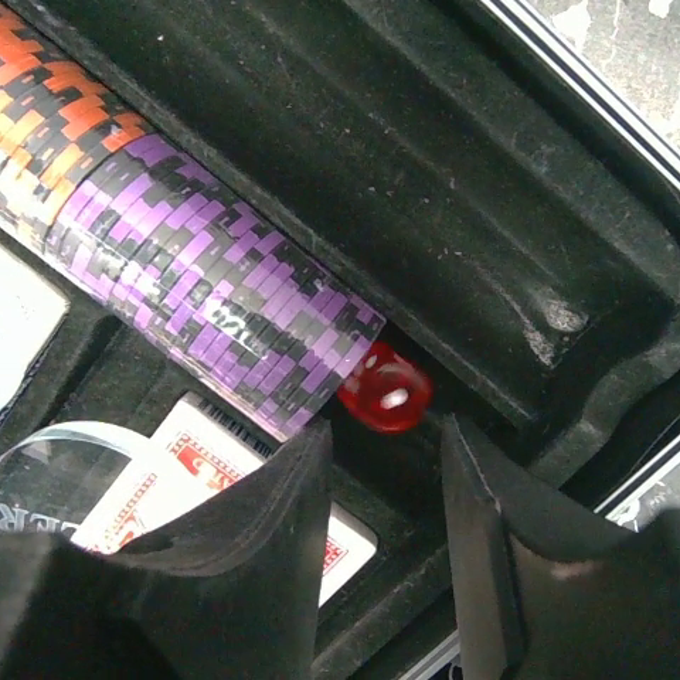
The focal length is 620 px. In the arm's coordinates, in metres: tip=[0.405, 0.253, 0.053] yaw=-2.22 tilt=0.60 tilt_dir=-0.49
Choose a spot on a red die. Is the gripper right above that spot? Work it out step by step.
Red die: at (383, 393)
Where the gripper would land: (390, 413)
Error right in the image ≈ -0.001 m
Error up in the image ≈ 0.005 m
Image right, in the arm's axes = (cos(yaw), sin(yaw)) = (cos(-2.22), sin(-2.22)) = (-0.605, -0.797)
Image up, in the arm's axes = (-sin(yaw), cos(yaw)) = (0.797, -0.605)
Move = error right × image right + error up × image up = -0.001 × (-0.605, -0.797) + 0.005 × (0.797, -0.605) = (0.005, -0.002) m
Target = tip + move = (0.405, 0.253) + (0.005, -0.002) = (0.410, 0.251) m
Distance to move = √(0.005² + (-0.002)²) = 0.005 m
Lined up (within 0.02 m)? 0.005 < 0.02, so yes
